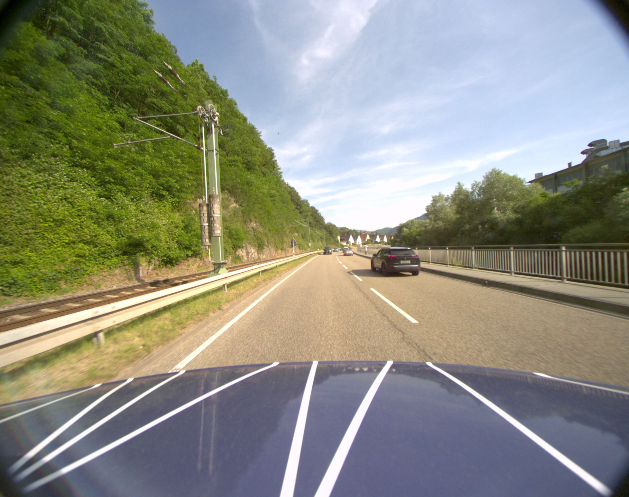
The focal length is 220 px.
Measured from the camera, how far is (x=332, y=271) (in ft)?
50.6

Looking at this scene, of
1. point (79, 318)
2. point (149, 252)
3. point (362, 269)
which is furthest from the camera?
point (362, 269)

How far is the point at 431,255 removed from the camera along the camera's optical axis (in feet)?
50.5

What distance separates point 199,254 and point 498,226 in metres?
40.0

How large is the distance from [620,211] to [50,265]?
3835cm

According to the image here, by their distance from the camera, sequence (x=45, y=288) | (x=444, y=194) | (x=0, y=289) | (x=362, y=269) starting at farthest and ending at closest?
(x=444, y=194) > (x=362, y=269) > (x=45, y=288) > (x=0, y=289)

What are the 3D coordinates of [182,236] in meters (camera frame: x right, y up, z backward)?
(-10.56, 1.19, -17.55)

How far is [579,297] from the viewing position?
583cm

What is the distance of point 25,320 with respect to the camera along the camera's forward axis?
5959 mm

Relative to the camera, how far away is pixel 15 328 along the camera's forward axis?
15.8ft

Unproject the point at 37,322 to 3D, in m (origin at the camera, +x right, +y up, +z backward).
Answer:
(-7.38, -1.89, -5.87)

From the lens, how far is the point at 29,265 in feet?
31.3

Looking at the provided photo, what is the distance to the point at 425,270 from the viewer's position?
946cm

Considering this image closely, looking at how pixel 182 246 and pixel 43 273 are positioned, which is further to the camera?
pixel 182 246

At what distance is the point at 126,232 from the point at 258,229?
2263cm

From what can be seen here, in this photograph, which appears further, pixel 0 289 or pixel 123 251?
pixel 123 251

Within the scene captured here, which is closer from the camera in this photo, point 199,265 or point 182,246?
point 182,246

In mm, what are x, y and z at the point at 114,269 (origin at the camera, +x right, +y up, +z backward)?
(-10857, -997, -11890)

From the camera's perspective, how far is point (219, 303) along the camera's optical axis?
5819mm

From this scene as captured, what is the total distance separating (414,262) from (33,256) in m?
16.7

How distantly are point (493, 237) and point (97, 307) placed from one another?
39913 mm

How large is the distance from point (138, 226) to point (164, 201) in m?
4.71

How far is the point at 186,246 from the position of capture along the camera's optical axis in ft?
57.0
